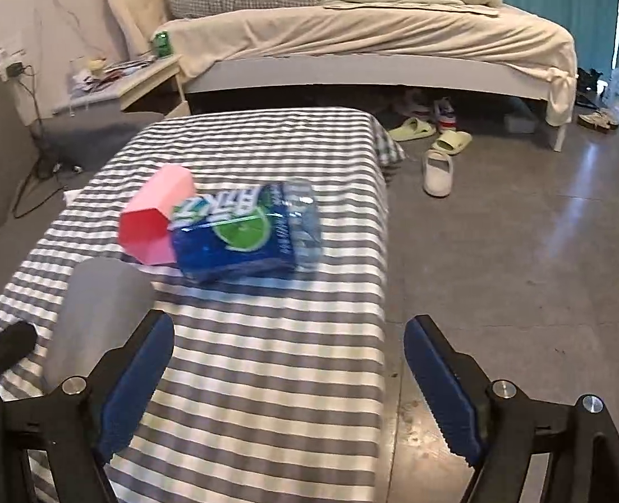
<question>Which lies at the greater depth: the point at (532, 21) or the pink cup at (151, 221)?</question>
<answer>The point at (532, 21).</answer>
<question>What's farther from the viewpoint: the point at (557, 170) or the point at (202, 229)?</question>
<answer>The point at (557, 170).</answer>
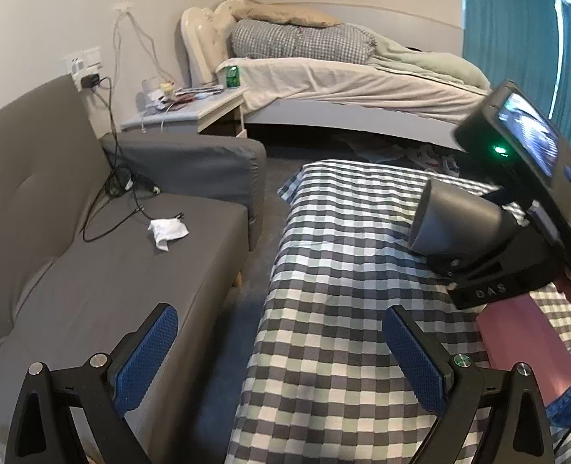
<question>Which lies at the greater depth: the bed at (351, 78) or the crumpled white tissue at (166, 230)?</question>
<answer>The bed.</answer>
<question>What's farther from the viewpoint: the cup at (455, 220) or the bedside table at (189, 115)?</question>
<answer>The bedside table.</answer>
